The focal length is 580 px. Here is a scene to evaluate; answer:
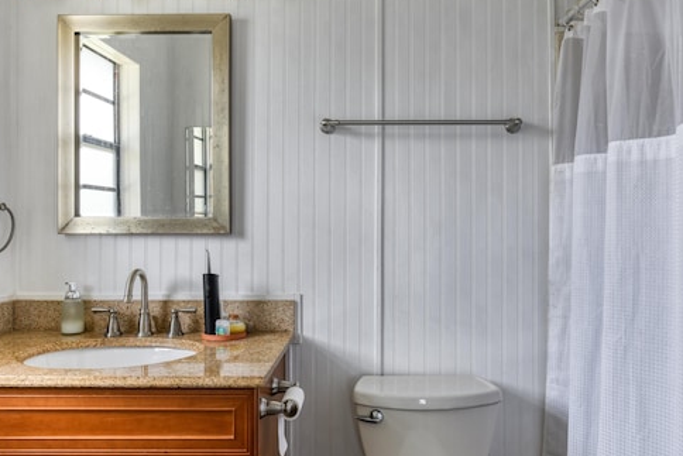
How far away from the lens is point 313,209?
1.85m

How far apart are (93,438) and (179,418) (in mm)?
195

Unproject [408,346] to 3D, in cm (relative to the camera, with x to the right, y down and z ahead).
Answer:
(21, 38, 184)

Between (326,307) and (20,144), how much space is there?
112cm

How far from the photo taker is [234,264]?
1.85 meters

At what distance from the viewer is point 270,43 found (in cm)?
186

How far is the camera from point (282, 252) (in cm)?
185

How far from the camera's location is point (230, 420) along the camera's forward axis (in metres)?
1.27

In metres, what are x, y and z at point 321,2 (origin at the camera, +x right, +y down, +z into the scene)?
(-0.07, -0.73, 1.86)

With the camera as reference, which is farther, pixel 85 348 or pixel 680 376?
pixel 85 348

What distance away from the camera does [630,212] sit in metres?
1.25

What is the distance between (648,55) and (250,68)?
116cm

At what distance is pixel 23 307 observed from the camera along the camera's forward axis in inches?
73.2

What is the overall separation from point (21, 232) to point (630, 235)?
1770mm

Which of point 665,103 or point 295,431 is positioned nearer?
point 665,103

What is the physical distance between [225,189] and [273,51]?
1.55 ft

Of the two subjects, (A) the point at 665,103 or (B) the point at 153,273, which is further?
(B) the point at 153,273

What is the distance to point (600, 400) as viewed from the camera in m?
1.34

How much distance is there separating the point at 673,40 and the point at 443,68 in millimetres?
832

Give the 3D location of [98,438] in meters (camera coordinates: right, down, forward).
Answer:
(-0.54, 0.46, 1.28)

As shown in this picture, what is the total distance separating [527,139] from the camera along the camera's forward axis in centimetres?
184
